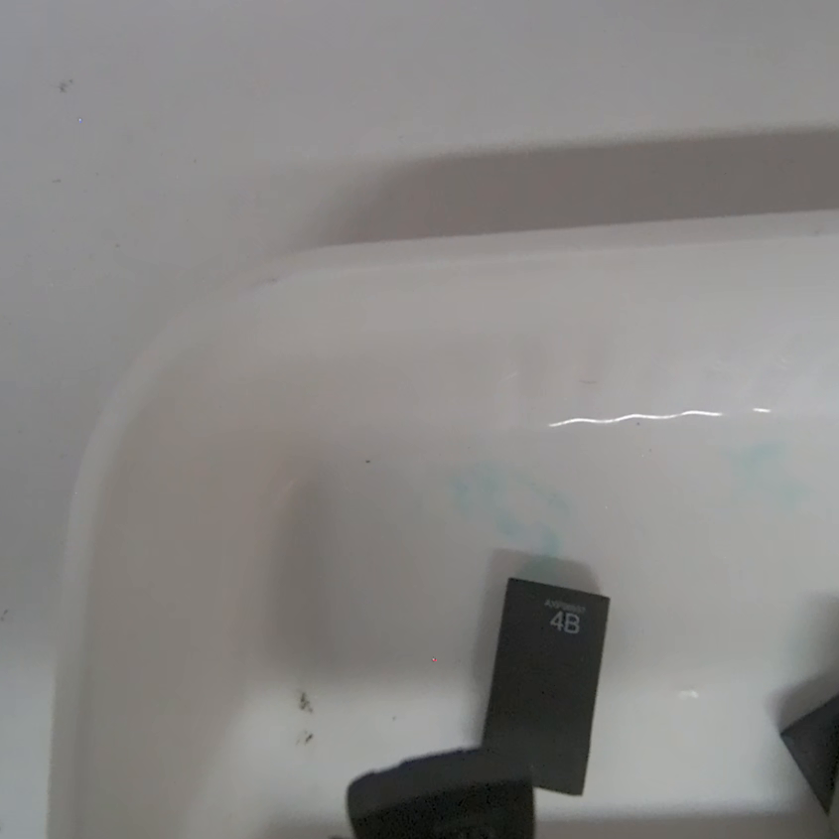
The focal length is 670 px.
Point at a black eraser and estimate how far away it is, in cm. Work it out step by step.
Pixel: (547, 667)
Edge pixels: (492, 678), (596, 694)
Apparent size = √((596 − 492)² + (694 − 678)²) = 105 px
Real size ≈ 2.5 cm
Distance = focal length × real size ÷ apparent size = 670 × 2.5 ÷ 105 = 16.0 cm
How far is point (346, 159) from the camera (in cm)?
20.2
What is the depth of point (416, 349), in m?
0.147
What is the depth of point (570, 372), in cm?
15.9
